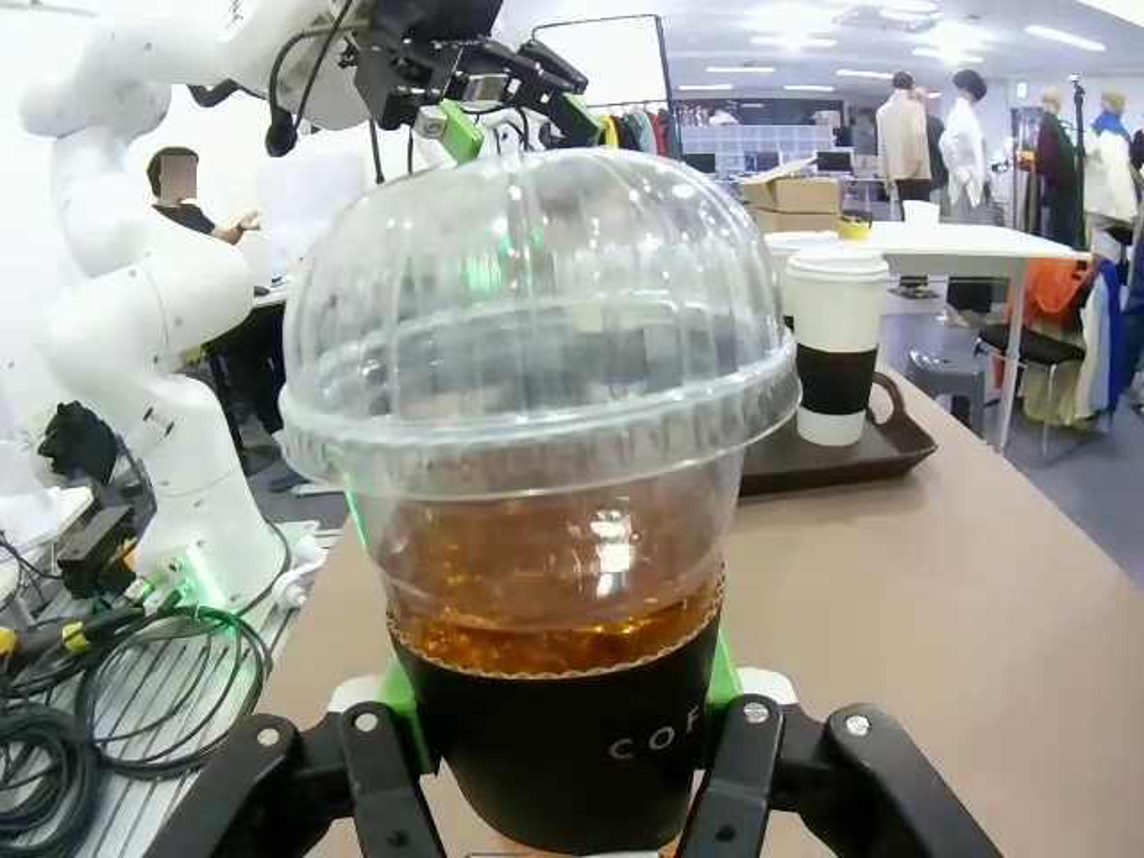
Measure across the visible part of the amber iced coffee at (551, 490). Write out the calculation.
Real size ≈ 6.6 cm
Opposite edges: (287, 419), (722, 537)
Apparent size = √((722 − 287)² + (537 − 419)²) = 451 px
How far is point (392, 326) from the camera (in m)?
0.081
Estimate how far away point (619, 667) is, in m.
0.092
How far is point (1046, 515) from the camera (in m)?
0.418
